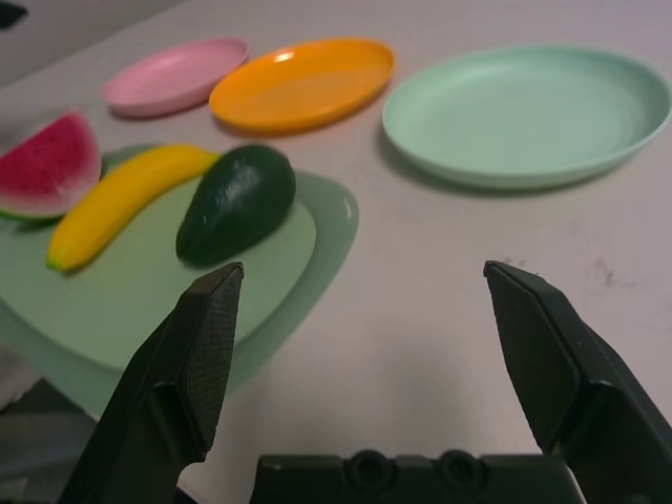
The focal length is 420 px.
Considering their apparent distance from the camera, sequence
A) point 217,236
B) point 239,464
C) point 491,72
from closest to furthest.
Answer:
point 239,464 → point 217,236 → point 491,72

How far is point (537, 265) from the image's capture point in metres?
0.224

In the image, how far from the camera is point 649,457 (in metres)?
0.065

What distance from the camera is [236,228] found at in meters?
0.266

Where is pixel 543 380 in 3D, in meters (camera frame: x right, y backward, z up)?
(0.046, -0.088, -0.028)

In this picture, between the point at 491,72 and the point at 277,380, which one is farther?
the point at 491,72

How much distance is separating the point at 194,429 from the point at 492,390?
0.144 meters

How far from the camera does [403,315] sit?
223 millimetres

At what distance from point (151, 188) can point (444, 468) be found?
339mm

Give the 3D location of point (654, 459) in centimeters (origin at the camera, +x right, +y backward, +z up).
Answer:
(5.1, -6.5, -3.3)

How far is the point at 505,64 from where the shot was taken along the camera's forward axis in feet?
1.214

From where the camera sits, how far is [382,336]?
217mm

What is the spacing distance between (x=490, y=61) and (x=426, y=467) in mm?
400

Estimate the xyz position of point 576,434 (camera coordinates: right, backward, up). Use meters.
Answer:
(0.048, -0.079, -0.035)

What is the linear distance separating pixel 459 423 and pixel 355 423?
0.046 metres

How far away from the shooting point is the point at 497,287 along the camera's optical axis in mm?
117

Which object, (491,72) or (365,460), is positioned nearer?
(365,460)

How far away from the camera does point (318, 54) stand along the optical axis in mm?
478

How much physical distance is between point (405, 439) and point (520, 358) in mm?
97

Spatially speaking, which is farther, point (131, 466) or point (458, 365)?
point (458, 365)

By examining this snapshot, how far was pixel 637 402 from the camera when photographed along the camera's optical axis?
0.069m

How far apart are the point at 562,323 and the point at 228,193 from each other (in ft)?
0.698

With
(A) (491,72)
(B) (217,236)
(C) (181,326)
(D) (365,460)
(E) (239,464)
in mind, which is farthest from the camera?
(A) (491,72)
